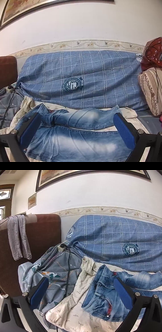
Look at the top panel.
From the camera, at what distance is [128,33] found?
31.75 inches

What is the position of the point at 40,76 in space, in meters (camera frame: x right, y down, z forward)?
(-0.334, -0.045, 0.671)

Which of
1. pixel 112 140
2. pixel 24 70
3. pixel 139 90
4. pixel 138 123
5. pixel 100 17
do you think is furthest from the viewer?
pixel 100 17

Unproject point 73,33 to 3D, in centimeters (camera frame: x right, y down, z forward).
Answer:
(-7.7, -52.0, 86.1)

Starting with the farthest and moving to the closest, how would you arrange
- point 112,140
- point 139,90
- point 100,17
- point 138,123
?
point 100,17 > point 139,90 > point 138,123 > point 112,140

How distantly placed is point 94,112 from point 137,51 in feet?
2.92

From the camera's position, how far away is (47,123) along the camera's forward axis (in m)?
0.39

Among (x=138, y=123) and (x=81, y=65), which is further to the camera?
(x=81, y=65)

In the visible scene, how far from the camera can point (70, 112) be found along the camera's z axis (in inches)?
17.61

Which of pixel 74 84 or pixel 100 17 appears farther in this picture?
pixel 100 17

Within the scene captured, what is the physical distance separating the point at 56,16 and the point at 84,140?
1207mm

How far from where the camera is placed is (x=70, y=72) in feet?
2.13

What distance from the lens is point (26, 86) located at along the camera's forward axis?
61.9 cm

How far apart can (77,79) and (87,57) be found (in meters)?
0.19

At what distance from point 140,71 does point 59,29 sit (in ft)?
3.08

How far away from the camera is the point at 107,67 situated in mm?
628

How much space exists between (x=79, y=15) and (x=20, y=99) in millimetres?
1045

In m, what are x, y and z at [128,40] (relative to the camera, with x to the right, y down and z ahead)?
(0.552, -0.476, 0.826)

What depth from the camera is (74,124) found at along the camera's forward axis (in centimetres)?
39.5

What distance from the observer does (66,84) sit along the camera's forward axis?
0.63 m

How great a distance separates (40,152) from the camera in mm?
224

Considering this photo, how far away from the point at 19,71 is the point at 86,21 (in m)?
1.08

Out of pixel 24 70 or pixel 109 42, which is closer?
pixel 24 70
